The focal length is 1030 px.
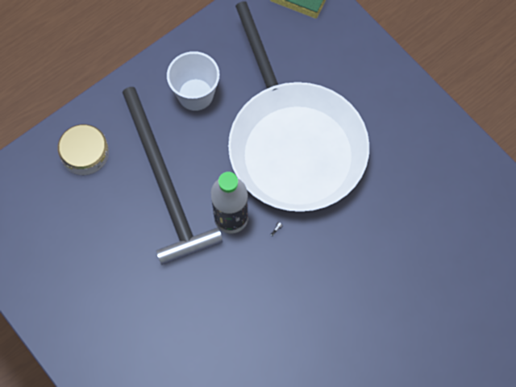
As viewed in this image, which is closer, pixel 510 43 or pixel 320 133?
pixel 320 133

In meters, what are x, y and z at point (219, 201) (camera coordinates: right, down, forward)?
(-0.061, 0.013, 1.630)

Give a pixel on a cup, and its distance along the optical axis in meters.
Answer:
[193,79], 1.844 meters

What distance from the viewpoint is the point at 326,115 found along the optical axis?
5.966ft

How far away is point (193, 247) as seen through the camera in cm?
170.8

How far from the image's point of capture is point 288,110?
5.977 ft

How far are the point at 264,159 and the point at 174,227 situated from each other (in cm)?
20.0

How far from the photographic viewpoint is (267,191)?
1766 mm

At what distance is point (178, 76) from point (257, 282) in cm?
39.6

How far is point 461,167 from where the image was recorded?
1.786 m

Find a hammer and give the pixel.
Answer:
[167, 189]

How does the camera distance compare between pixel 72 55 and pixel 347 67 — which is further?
pixel 72 55

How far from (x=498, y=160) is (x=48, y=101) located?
118.8 cm

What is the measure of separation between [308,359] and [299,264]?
160mm

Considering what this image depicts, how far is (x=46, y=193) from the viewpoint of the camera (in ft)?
5.806

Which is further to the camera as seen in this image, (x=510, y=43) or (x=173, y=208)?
(x=510, y=43)

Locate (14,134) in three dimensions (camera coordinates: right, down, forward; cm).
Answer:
(-58.9, -14.3, 247.7)

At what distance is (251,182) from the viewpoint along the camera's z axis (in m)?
1.762

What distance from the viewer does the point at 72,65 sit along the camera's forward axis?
100.17 inches
